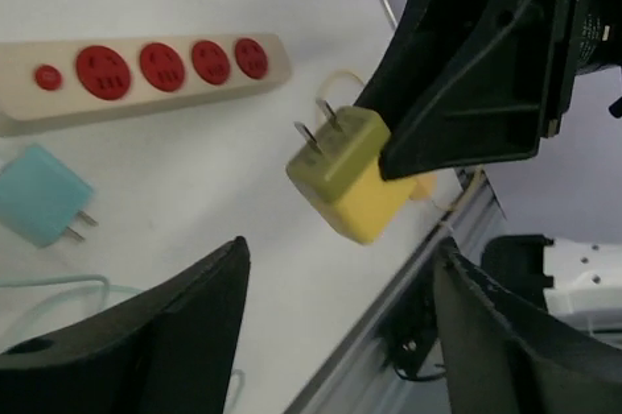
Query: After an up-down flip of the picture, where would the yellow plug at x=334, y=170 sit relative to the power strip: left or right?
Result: Right
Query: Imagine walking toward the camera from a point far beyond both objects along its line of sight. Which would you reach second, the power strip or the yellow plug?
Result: The yellow plug
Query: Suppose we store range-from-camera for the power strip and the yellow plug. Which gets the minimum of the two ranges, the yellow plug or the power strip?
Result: The yellow plug
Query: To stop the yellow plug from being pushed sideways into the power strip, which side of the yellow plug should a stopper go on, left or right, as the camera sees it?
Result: Left
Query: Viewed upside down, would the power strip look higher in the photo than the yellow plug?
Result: No
